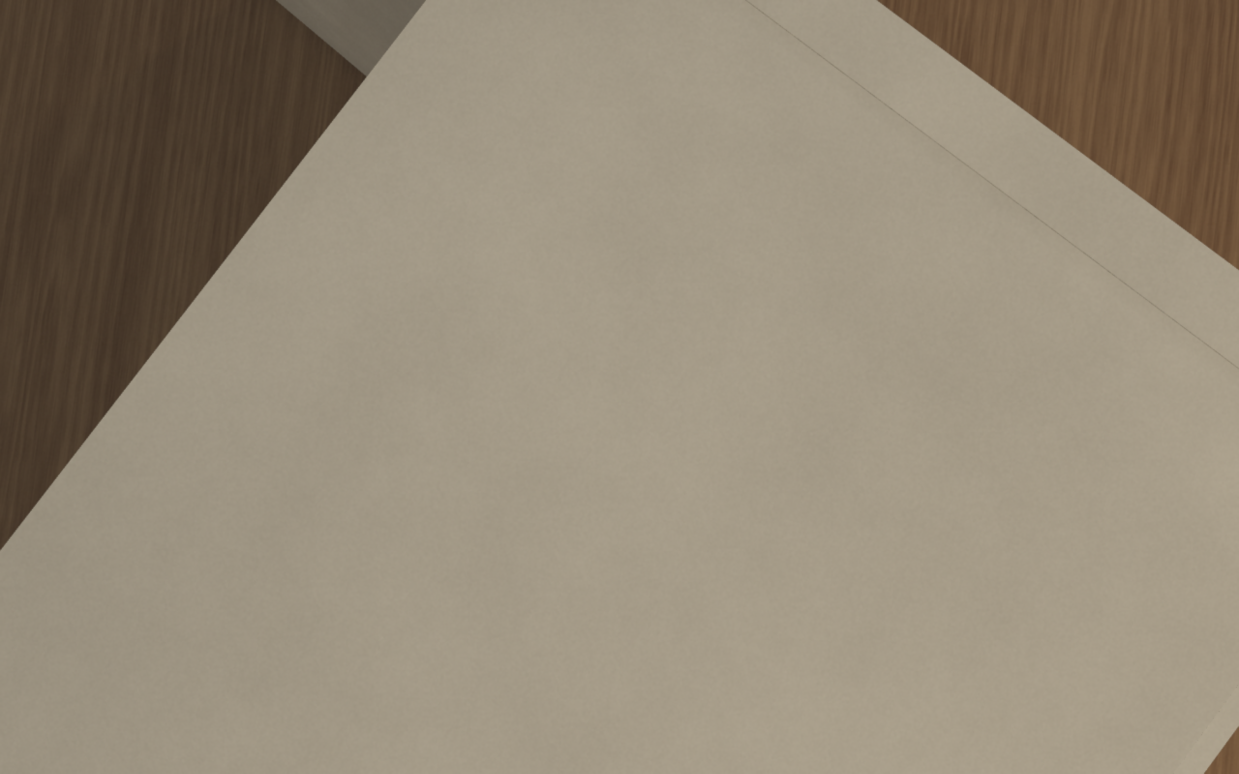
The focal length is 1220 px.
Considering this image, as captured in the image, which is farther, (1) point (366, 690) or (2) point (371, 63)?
(2) point (371, 63)

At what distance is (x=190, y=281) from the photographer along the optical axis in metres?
0.831

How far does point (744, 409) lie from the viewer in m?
0.203

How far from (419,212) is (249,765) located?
0.095 meters

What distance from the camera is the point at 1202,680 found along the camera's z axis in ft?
0.661

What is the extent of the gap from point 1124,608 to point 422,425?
0.393 feet

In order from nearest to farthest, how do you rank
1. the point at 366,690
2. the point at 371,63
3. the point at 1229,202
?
the point at 366,690 → the point at 371,63 → the point at 1229,202

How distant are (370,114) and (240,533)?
0.073 metres

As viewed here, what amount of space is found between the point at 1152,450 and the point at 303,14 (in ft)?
2.296

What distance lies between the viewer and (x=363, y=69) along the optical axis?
807 millimetres

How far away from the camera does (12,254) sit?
832 mm

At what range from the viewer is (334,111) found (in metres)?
0.835

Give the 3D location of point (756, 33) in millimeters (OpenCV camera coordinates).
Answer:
(23, -59, 205)

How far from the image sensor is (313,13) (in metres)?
0.737

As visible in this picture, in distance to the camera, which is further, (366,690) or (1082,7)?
(1082,7)

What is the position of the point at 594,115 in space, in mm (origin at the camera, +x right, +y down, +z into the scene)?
(-4, -45, 205)

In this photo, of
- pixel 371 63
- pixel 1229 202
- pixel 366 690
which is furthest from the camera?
pixel 1229 202

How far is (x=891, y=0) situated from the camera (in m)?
0.838

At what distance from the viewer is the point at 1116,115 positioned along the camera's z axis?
83.6cm

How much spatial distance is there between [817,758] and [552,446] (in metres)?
0.067

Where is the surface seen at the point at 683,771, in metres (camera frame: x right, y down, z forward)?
(0.011, 0.063, 0.201)

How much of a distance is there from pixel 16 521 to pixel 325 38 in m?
0.386
